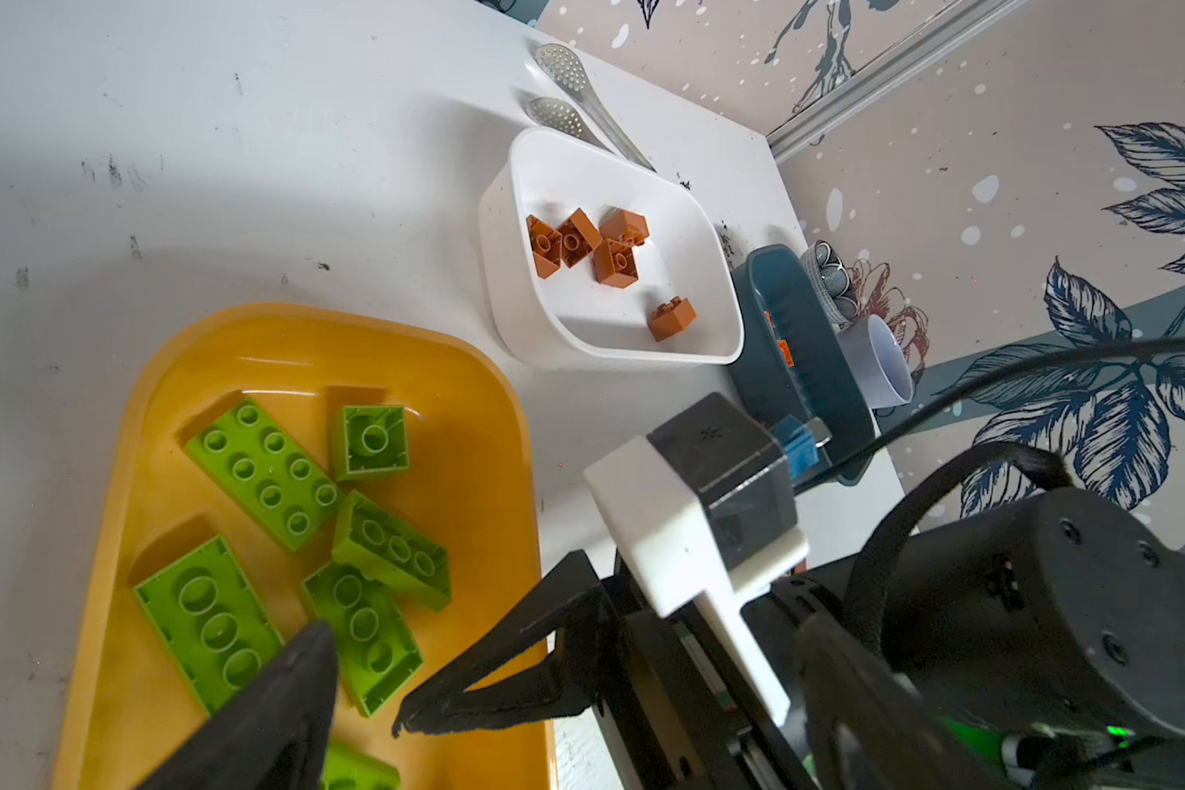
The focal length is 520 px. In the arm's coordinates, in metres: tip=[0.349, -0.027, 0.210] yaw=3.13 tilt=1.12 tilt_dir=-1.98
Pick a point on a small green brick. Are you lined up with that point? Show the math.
Small green brick: pixel (377, 541)
Going straight down, the gripper lands at: (278, 656)
Error right in the image ≈ 0.026 m
Error up in the image ≈ 0.044 m
Image right, in the arm's axes = (cos(yaw), sin(yaw)) = (cos(3.13), sin(3.13)) = (-1.000, 0.012)
Image up, in the arm's axes = (-sin(yaw), cos(yaw)) = (-0.012, -1.000)
Move = error right × image right + error up × image up = 0.026 × (-1.000, 0.012) + 0.044 × (-0.012, -1.000) = (-0.027, -0.044) m
New position = tip + move = (0.349, -0.027) + (-0.027, -0.044) = (0.322, -0.071) m
Distance to move = √((-0.027)² + (-0.044)²) = 0.052 m
Lined up (within 0.02 m)? 0.052 ≥ 0.02, so no
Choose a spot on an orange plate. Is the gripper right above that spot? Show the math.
Orange plate: pixel (315, 361)
Going straight down, the gripper lands at: (278, 656)
Error right in the image ≈ -0.019 m (measured parallel to the ground, though from here the point appears right of the landing spot)
Error up in the image ≈ 0.116 m
Image right, in the arm's axes = (cos(yaw), sin(yaw)) = (cos(3.13), sin(3.13)) = (-1.000, 0.012)
Image up, in the arm's axes = (-sin(yaw), cos(yaw)) = (-0.012, -1.000)
Move = error right × image right + error up × image up = -0.019 × (-1.000, 0.012) + 0.116 × (-0.012, -1.000) = (0.018, -0.116) m
New position = tip + move = (0.349, -0.027) + (0.018, -0.116) = (0.367, -0.143) m
Distance to move = √(0.018² + (-0.116)²) = 0.117 m
Lined up (within 0.02 m)? 0.117 ≥ 0.02, so no
